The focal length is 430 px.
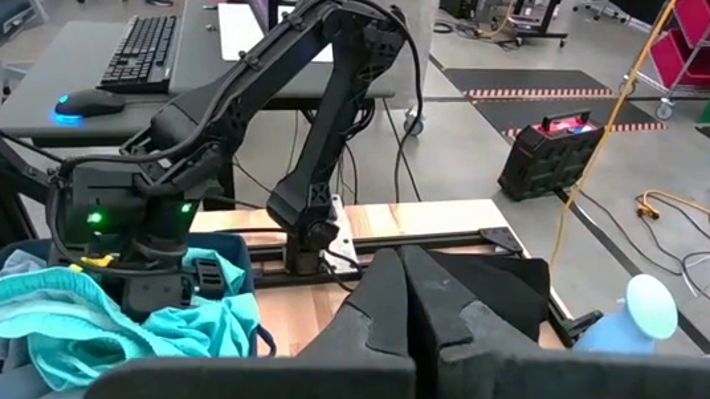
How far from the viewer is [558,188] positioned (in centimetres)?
250.0

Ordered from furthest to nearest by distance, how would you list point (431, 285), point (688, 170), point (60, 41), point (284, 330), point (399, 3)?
point (688, 170) > point (399, 3) > point (60, 41) > point (284, 330) > point (431, 285)

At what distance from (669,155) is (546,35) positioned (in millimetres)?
2304

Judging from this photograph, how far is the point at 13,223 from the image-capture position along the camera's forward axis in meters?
0.485

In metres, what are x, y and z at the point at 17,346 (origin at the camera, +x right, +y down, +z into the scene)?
(-0.277, 0.121, 0.343)

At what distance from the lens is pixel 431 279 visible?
0.085 meters

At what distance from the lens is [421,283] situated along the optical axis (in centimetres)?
8.4

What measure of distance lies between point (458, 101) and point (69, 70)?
2820 mm

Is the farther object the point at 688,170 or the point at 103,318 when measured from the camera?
the point at 688,170

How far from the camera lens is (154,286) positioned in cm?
39.2

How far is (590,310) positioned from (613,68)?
3.416 metres

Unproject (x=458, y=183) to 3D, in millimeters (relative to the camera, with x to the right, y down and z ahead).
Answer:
(597, -92, 2467)

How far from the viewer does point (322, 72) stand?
2.971ft

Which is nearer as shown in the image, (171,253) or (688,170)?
(171,253)

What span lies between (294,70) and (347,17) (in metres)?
0.081

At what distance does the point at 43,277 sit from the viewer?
1.088ft

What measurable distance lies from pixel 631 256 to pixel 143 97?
2338 millimetres

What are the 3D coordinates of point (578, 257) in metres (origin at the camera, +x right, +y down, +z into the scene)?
(1.120, 0.293, 2.154)

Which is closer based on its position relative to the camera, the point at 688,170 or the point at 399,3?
the point at 399,3

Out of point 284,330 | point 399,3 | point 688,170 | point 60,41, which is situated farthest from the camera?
point 688,170

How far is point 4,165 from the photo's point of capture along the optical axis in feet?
1.445

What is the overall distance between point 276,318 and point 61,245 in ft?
1.114

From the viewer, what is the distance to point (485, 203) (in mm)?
888
